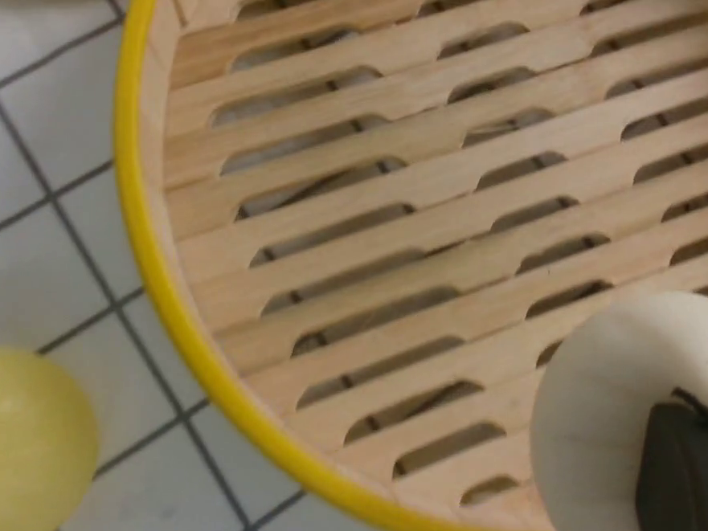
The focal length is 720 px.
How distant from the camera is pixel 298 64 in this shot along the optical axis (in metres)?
0.209

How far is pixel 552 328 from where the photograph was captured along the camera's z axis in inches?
7.80

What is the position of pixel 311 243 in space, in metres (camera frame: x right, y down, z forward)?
(-0.012, -0.006, 0.208)

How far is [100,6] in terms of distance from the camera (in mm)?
243

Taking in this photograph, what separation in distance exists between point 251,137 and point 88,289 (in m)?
0.073

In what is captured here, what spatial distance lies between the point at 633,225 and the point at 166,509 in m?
0.163

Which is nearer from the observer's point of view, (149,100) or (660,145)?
(149,100)

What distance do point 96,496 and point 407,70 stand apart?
15.5 centimetres

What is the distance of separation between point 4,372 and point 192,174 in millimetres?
72

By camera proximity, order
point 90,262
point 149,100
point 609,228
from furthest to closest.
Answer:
1. point 90,262
2. point 609,228
3. point 149,100

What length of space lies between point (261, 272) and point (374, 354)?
0.038m

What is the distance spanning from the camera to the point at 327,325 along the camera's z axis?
197 mm

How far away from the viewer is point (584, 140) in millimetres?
212

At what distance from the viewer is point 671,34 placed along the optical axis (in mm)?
222

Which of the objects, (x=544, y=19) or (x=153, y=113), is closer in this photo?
(x=153, y=113)

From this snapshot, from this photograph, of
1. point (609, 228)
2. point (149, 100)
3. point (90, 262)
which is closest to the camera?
point (149, 100)

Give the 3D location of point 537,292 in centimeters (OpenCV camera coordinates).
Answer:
(5.2, 0.8, 20.2)

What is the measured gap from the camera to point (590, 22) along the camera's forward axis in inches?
8.67

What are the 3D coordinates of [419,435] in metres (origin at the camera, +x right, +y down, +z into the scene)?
(0.017, 0.045, 0.190)

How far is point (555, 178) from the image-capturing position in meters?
0.210

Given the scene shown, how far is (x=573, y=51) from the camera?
0.218 m

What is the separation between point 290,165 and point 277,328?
46 mm
